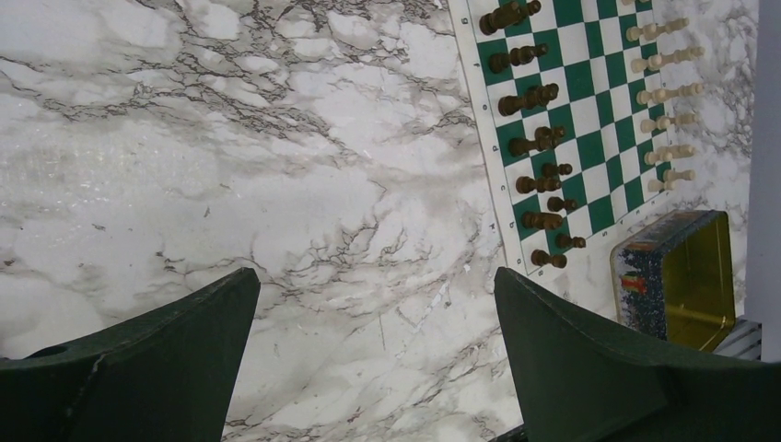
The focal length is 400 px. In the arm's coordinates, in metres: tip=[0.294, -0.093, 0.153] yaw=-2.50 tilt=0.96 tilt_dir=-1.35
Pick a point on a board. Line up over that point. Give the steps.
Board: at (581, 27)
Going straight down, the gripper lands at: (277, 250)
Error right in the picture ≈ 0.311 m
Error up in the picture ≈ 0.219 m
Picture right, in the arm's axes = (cos(yaw), sin(yaw)) = (cos(-2.50), sin(-2.50)) = (-0.801, -0.598)
Picture up, in the arm's axes = (-sin(yaw), cos(yaw)) = (0.598, -0.801)
Move = error right × picture right + error up × picture up = 0.311 × (-0.801, -0.598) + 0.219 × (0.598, -0.801) = (-0.118, -0.361) m
Target = tip + move = (0.294, -0.093) + (-0.118, -0.361) = (0.176, -0.454) m
Length of the move = √((-0.118)² + (-0.361)²) = 0.380 m
Lined up before moving (within 0.02 m)? 0.380 ≥ 0.02, so no
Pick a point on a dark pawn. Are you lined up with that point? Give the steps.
Dark pawn: at (565, 241)
Going straight down, the gripper lands at: (277, 250)
Error right in the picture ≈ 0.291 m
Error up in the picture ≈ -0.004 m
Picture right, in the arm's axes = (cos(yaw), sin(yaw)) = (cos(-2.50), sin(-2.50)) = (-0.801, -0.598)
Picture up, in the arm's axes = (-sin(yaw), cos(yaw)) = (0.598, -0.801)
Move = error right × picture right + error up × picture up = 0.291 × (-0.801, -0.598) + (-0.004) × (0.598, -0.801) = (-0.235, -0.171) m
Target = tip + move = (0.294, -0.093) + (-0.235, -0.171) = (0.059, -0.264) m
Length of the move = √((-0.235)² + (-0.171)²) = 0.291 m
Lined up (within 0.02 m)? 0.291 ≥ 0.02, so no
